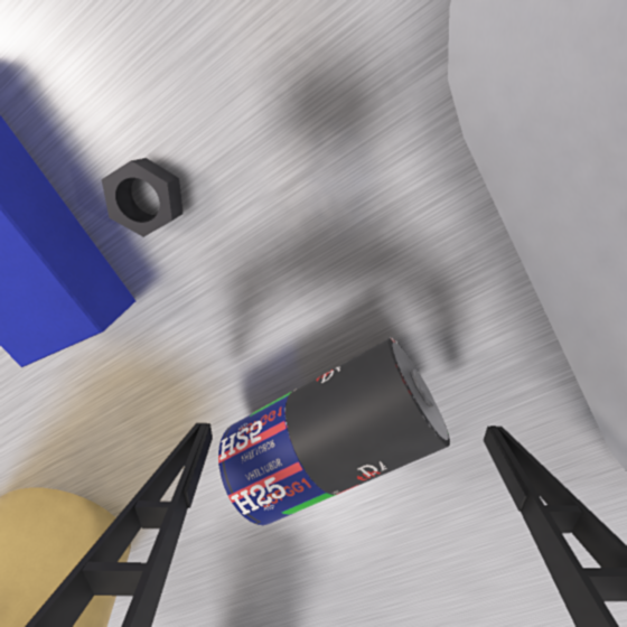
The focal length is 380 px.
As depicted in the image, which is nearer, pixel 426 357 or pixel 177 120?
pixel 177 120

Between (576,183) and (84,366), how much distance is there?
14.1 cm

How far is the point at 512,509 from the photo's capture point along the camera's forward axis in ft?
0.498

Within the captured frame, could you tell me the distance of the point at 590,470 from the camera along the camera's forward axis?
0.140 meters

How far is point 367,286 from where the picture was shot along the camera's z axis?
4.32 inches

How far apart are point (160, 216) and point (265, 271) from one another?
0.102ft

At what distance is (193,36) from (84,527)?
174 mm

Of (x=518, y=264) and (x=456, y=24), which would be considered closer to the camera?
(x=456, y=24)

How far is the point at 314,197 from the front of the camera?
9.9 centimetres

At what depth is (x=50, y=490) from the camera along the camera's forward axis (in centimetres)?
15.6

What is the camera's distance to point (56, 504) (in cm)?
15.1

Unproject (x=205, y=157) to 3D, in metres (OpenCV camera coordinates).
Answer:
(-0.027, -0.040, 0.095)

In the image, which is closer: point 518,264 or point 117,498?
point 518,264

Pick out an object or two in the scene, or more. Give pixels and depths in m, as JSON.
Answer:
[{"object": "nut", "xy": [125, 202], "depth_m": 0.097}, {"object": "battery", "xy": [330, 436], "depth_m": 0.097}]

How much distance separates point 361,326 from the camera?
4.57 inches

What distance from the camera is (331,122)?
0.298ft

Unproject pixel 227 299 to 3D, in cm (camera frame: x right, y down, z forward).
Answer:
(-2.6, -0.4, 11.4)

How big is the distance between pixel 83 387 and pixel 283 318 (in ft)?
0.253
